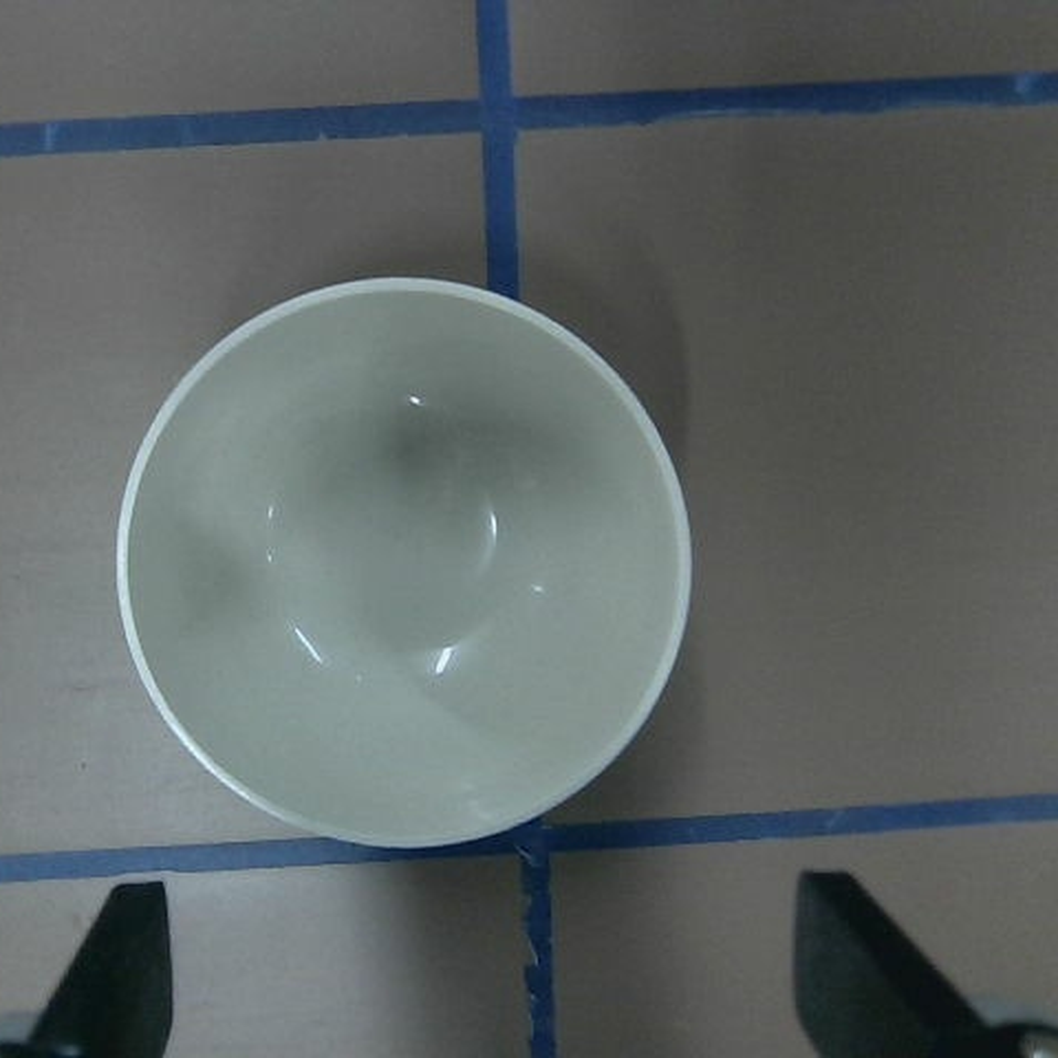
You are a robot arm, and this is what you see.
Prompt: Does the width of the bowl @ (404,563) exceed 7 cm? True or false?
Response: true

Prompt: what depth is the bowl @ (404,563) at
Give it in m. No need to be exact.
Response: Estimated at 0.34 m.

